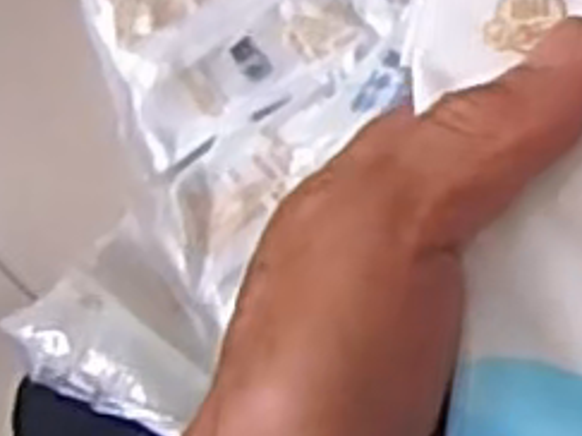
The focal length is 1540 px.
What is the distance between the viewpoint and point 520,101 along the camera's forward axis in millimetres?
290

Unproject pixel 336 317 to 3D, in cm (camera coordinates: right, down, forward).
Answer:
(0.8, 1.8, 27.3)

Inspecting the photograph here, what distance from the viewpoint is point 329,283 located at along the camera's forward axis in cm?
27.7

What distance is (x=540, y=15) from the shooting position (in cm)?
30.9

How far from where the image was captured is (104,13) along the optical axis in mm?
816

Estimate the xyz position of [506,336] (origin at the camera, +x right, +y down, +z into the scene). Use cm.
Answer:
(4.1, 2.2, 28.9)

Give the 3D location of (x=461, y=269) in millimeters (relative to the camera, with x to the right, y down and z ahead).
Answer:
(33, 10, 294)

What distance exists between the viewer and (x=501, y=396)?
28.6 cm

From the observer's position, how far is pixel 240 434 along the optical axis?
0.276 metres

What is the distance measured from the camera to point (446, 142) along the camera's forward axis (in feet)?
0.942

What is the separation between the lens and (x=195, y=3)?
2.661ft

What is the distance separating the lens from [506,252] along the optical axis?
29.7cm
